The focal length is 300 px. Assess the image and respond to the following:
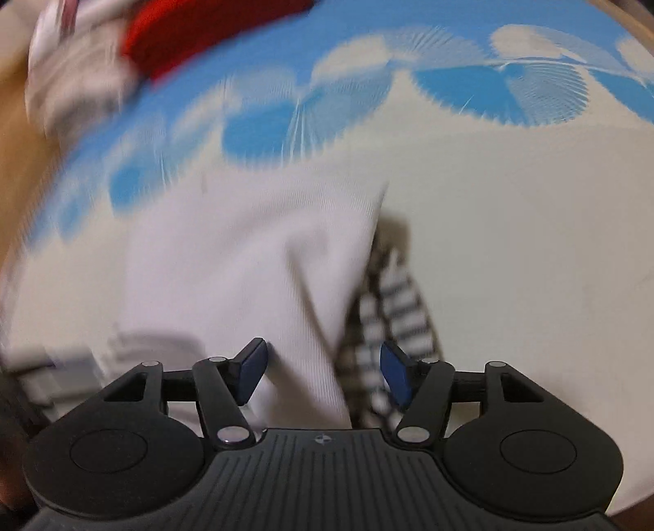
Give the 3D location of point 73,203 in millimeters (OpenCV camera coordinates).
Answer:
(-687, -191, 619)

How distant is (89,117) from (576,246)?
1383mm

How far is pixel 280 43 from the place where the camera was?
561 mm

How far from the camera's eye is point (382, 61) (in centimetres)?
39.7

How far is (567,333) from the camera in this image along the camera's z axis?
0.180 meters

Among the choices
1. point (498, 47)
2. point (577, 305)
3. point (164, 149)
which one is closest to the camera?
point (577, 305)

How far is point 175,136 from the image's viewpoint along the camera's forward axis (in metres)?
0.512

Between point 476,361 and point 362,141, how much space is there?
0.856 ft

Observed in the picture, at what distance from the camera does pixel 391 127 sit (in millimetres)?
326

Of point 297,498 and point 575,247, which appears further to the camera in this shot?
point 575,247

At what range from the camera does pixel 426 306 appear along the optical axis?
23.2 cm

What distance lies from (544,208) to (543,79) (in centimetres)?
24.8

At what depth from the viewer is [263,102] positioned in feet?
1.466

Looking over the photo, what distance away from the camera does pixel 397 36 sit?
1.400 feet

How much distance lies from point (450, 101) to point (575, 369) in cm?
32.6

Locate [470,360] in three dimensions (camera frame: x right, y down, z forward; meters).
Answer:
(0.109, 0.065, 0.202)

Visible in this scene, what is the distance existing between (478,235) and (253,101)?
0.430 meters

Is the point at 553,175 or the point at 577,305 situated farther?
the point at 553,175

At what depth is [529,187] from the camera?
0.781ft

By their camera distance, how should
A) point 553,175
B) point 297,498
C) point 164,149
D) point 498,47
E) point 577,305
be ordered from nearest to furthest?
point 297,498 → point 577,305 → point 553,175 → point 498,47 → point 164,149

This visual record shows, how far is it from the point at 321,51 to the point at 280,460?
626 millimetres

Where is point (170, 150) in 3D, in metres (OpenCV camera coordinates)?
(-0.287, -0.229, 0.492)
